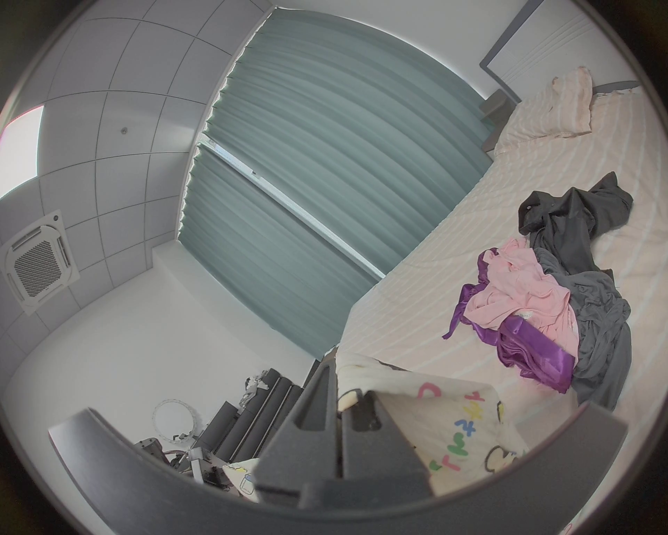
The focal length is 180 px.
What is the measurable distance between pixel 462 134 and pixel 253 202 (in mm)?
1974

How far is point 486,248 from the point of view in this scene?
505mm

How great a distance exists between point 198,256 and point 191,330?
1.062m

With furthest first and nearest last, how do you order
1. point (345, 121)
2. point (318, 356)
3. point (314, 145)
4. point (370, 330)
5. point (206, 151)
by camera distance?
point (318, 356) → point (206, 151) → point (314, 145) → point (345, 121) → point (370, 330)

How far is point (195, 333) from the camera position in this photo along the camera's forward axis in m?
1.919

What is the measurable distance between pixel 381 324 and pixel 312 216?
1.140 m

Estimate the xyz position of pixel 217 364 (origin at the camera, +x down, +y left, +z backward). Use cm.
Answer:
(120.9, 144.8, -184.4)

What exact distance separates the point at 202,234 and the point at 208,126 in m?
1.351

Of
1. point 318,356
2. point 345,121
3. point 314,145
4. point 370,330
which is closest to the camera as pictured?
point 370,330

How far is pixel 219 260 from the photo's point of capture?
2154 mm

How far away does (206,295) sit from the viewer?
2.094 meters

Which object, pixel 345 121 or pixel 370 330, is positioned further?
pixel 345 121

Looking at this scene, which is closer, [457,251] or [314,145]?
[457,251]

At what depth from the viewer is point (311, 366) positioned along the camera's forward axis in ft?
7.578

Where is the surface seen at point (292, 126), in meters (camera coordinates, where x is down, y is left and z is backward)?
(-1.223, 0.351, -1.296)

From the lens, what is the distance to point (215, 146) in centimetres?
153.4

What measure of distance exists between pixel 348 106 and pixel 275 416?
3.068 m

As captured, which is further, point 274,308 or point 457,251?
point 274,308

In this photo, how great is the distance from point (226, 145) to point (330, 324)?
2.308m

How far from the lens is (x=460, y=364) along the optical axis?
0.341m

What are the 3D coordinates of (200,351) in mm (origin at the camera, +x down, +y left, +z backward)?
(1048, 1666, -1827)

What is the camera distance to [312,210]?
1572 millimetres

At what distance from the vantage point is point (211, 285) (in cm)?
223.1
